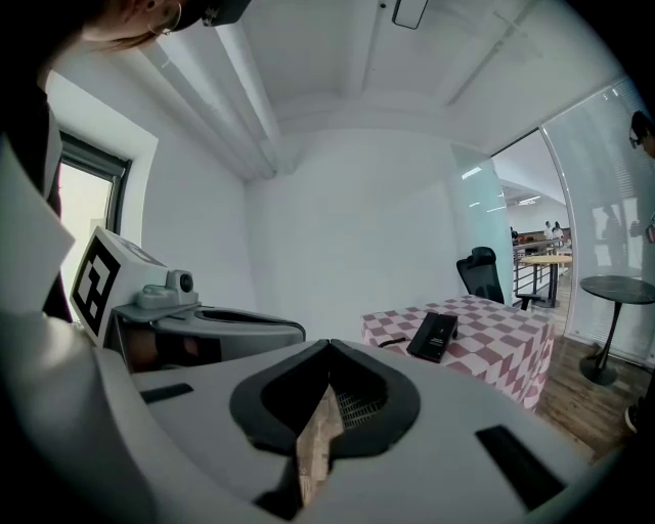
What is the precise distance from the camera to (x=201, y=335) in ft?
0.253

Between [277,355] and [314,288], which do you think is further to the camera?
[314,288]

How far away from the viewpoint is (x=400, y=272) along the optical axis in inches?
55.56

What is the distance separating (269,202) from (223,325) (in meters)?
1.524

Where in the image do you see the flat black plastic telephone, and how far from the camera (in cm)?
(433, 335), 43.7 cm

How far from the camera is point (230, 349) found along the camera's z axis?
0.087 meters

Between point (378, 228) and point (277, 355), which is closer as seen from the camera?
point (277, 355)

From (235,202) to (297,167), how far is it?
0.680 metres

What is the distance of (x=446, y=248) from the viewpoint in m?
1.410

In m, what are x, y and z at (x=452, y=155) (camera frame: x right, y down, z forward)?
(1.522, -1.314, 1.368)

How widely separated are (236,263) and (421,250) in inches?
68.07

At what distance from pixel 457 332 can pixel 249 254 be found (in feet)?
5.366

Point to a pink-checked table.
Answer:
(500, 331)

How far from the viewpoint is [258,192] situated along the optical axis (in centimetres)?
138.9

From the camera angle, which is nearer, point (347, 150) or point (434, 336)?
point (434, 336)

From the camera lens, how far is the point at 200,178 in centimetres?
78.1

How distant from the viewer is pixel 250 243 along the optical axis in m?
1.403

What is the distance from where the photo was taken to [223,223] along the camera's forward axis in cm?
106.6

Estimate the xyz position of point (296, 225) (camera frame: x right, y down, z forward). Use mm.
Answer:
(-305, -335, 1396)
